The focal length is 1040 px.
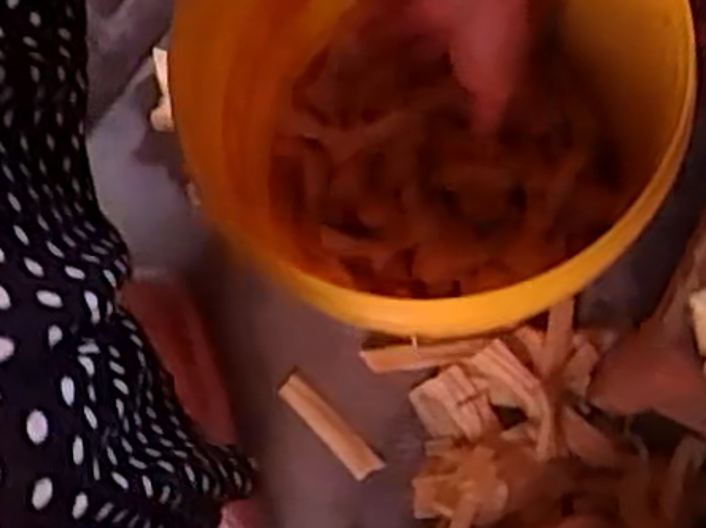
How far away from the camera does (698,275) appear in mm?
283

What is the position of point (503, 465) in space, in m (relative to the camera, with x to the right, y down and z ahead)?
(0.097, 0.130, 0.665)

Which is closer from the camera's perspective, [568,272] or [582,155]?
[568,272]

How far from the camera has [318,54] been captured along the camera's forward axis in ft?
2.25

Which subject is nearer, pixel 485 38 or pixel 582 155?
pixel 485 38

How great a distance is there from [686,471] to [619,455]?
0.150 ft

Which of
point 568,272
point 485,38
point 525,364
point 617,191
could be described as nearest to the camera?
point 568,272

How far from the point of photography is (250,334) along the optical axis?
2.376 ft

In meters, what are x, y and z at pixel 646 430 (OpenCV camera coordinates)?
(0.198, 0.113, 0.688)

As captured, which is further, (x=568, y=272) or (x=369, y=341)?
(x=369, y=341)

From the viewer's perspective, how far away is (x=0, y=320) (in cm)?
28.8

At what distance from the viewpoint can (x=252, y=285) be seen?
2.404ft

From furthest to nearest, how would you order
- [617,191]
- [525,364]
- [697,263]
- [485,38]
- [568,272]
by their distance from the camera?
[525,364]
[617,191]
[485,38]
[568,272]
[697,263]

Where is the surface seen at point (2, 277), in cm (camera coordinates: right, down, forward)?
(-9.8, 0.4, 30.1)

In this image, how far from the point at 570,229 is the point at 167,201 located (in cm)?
29.2

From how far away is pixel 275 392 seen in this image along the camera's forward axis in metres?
0.72

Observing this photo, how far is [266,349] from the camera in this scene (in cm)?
72.1

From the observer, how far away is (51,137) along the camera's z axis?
44.0cm

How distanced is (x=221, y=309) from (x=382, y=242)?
0.463 feet

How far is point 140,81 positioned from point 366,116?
0.18m

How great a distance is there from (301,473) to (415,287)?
0.500 feet

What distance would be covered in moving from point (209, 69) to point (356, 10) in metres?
0.14

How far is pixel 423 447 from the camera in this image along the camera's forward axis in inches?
27.29
